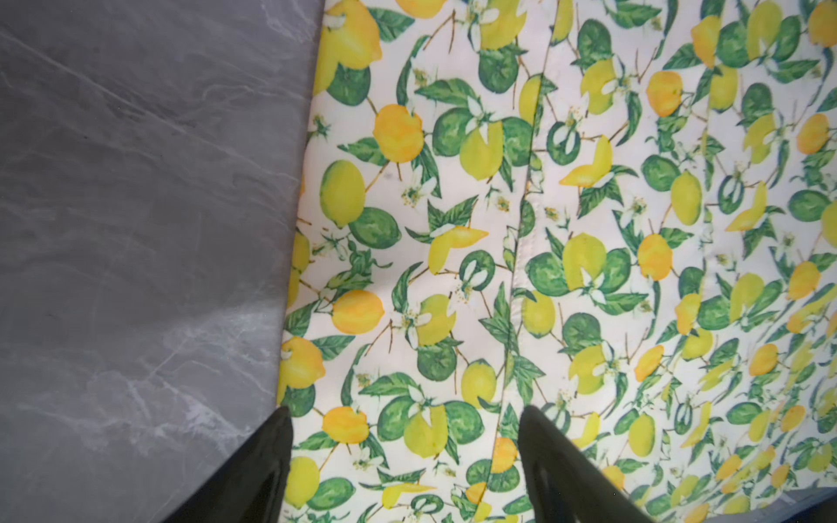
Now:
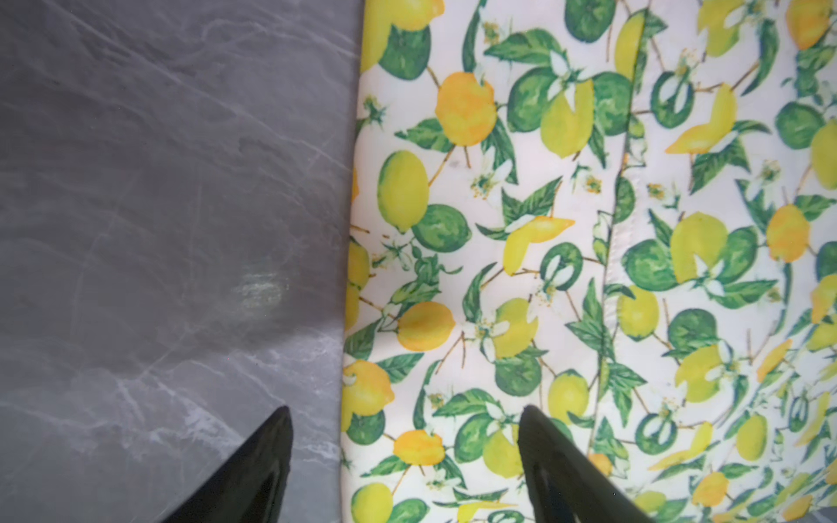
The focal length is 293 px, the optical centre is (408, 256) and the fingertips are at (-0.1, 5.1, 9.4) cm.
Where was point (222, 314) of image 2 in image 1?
[219, 319]
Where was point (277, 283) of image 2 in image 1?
[265, 291]
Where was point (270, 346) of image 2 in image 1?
[260, 345]
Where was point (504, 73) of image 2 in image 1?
[430, 109]
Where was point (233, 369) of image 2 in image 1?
[229, 367]
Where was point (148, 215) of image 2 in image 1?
[157, 238]
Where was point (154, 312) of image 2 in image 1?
[161, 320]
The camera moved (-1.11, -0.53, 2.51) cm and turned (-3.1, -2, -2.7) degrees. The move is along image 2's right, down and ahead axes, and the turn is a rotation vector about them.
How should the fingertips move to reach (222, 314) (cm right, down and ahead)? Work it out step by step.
Match in image 1: (219, 319)
Lens distortion: small
Corrected for the turn = (219, 319) rotated by (3.1, 2, 2.7) degrees = (233, 293)
Shift in y = 293 - 314 = -21 px
Pixels from centre = 293 - 256 = 37 px
Depth = (focal length × move down - pixels from centre × move ahead) / shift = (293 × (-0.53) - 37 × 2.51) / (-21) = (-155.29 - 92.87) / (-21) = -248.16 / (-21) = 11.8 cm
Right of the camera = (x - centre x) × depth / focal length = (222 - 408) × 11.8 / 293 = -7.5 cm
Down from the camera = (y - centre y) × depth / focal length = (314 - 256) × 11.8 / 293 = 2.3 cm
From the fingertips = (right, down, depth) - fingertips = (-7.5, 2.3, 11.8) - (-0.1, 5.1, 9.4) = (-7.4, -2.8, 2.4) cm
Would the fingertips close on that exact spot? no
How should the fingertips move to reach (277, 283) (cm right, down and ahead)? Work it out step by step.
Match in image 1: (265, 291)
Lens distortion: small, but non-square pixels can throw off triangulation
Depth by eye ≈ 11.4 cm
Right of the camera = (x - centre x) × depth / focal length = (277 - 408) × 11.4 / 293 = -5.1 cm
Down from the camera = (y - centre y) × depth / focal length = (283 - 256) × 11.4 / 293 = 1.1 cm
From the fingertips = (right, down, depth) - fingertips = (-5.1, 1.1, 11.4) - (-0.1, 5.1, 9.4) = (-5.0, -4.0, 2.0) cm
Would the fingertips close on that exact spot? no
